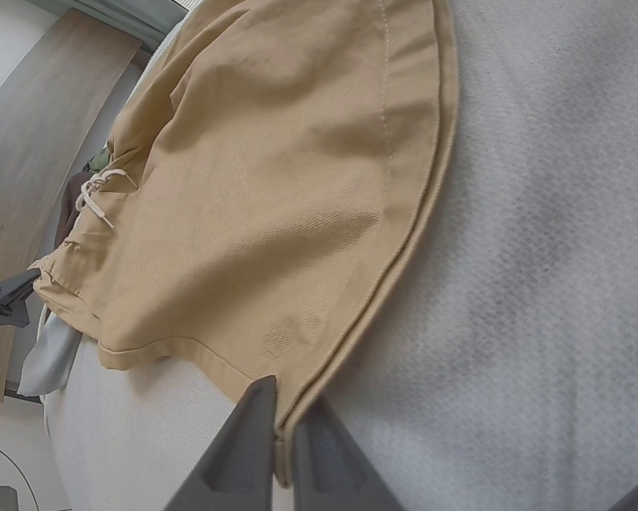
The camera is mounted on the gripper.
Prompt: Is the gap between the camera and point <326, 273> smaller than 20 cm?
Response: yes

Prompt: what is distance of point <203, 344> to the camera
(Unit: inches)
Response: Roughly 4.7 in from the viewpoint.

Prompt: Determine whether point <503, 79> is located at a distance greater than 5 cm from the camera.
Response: yes

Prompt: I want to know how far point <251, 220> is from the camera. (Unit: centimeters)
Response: Depth: 10.8 cm.

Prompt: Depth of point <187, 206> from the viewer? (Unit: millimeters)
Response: Depth: 150 mm.

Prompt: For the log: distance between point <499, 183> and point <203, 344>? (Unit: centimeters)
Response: 12.2 cm

